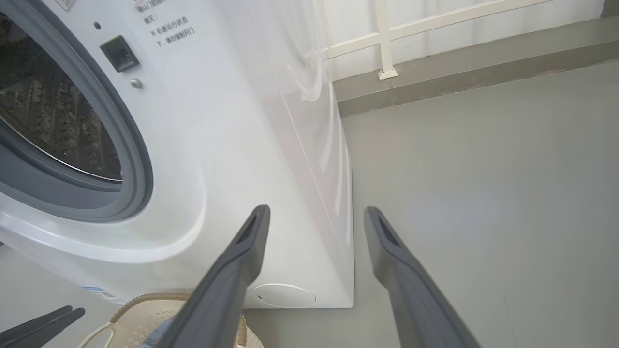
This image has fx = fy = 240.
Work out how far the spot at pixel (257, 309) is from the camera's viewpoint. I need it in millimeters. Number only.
428

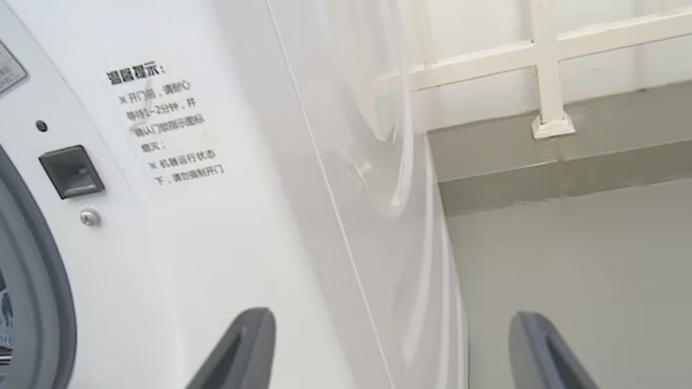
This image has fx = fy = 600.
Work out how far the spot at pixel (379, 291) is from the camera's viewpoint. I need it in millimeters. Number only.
304

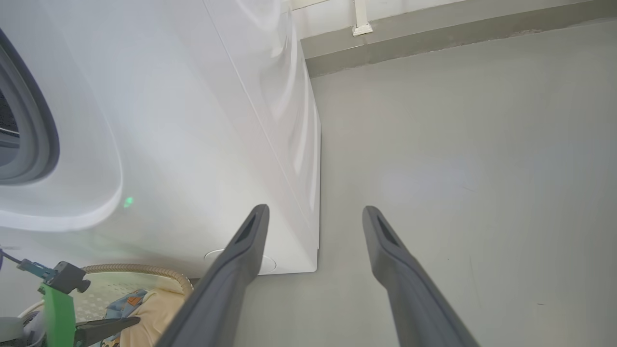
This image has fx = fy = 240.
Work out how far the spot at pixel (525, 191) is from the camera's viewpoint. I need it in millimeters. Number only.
348

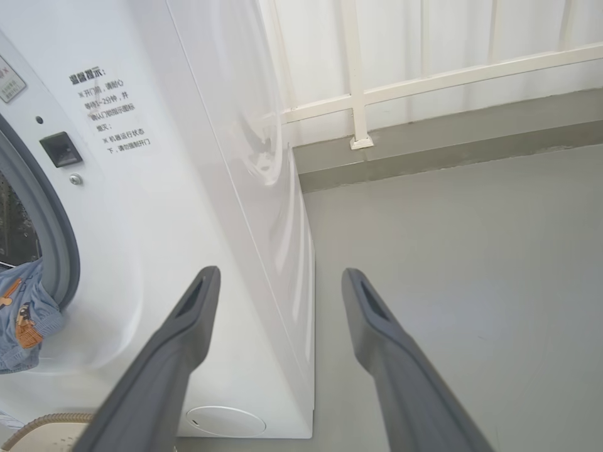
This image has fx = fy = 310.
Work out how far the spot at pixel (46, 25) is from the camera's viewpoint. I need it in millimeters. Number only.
119

